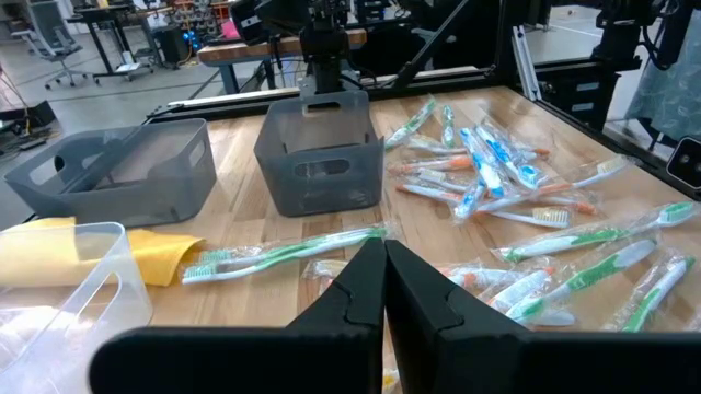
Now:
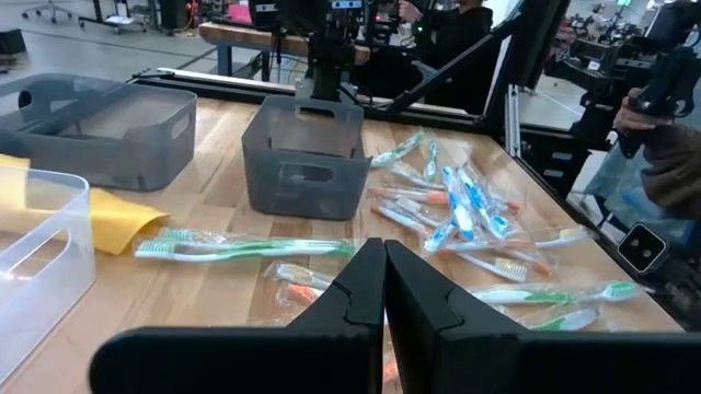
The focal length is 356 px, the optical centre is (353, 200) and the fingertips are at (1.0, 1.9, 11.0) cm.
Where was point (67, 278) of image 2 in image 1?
[128, 315]
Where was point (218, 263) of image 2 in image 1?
[258, 273]
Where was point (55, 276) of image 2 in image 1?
[116, 316]
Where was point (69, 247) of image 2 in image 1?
[122, 288]
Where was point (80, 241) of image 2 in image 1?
[130, 280]
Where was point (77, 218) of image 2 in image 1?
[121, 260]
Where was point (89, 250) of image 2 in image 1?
[140, 286]
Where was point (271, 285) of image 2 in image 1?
[312, 284]
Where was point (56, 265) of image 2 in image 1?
[114, 306]
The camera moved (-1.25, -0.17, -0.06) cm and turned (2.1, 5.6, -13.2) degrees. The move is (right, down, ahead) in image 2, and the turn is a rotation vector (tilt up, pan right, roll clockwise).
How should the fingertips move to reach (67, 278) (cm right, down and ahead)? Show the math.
Same point in image 1: (128, 315)
Lens distortion: small
Corrected for the turn = (128, 315) rotated by (-2.1, -5.6, 13.2) degrees = (49, 275)
Shift in x = 49 - 67 = -18 px
Pixels from centre = 49 - 353 = -304 px
Depth = (focal length × move right - pixels from centre × move ahead) / shift = (356 × (-1.25) - (-304) × (-0.06)) / (-18) = (-445 - 18.24) / (-18) = -463.24 / (-18) = 25.7 cm
Right of the camera ≈ -20.9 cm
Down from the camera ≈ 5.8 cm
From the fingertips = (right, down, depth) - fingertips = (-20.9, 5.8, 25.7) - (1.0, 1.9, 11.0) = (-21.9, 3.9, 14.7) cm
Is that point where the fingertips would close? no
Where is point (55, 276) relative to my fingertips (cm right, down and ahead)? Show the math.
Same point in image 1: (116, 316)
Lens distortion: small
Corrected for the turn = (116, 316) rotated by (-2.1, -5.6, 13.2) degrees = (35, 273)
Shift in x = 35 - 55 = -20 px
Pixels from centre = 35 - 353 = -318 px
Depth = (focal length × move right - pixels from centre × move ahead) / shift = (356 × (-1.25) - (-318) × (-0.06)) / (-20) = (-445 - 19.08) / (-20) = -464.08 / (-20) = 23.2 cm
Right of the camera ≈ -19.7 cm
Down from the camera ≈ 5.1 cm
From the fingertips = (right, down, depth) - fingertips = (-19.7, 5.1, 23.2) - (1.0, 1.9, 11.0) = (-20.7, 3.2, 12.2) cm
Is that point where the fingertips would close? no
